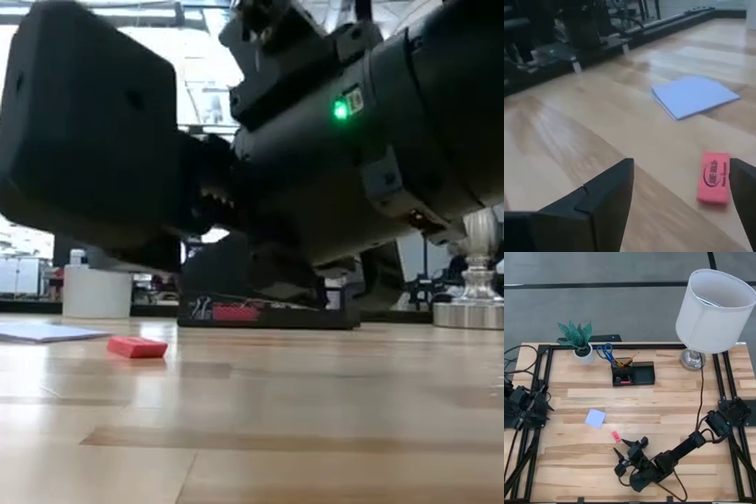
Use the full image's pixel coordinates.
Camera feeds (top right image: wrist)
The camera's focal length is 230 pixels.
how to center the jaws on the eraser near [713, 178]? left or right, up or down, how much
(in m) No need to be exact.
0.02 to the right, 0.03 down

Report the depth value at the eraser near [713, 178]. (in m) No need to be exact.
0.15

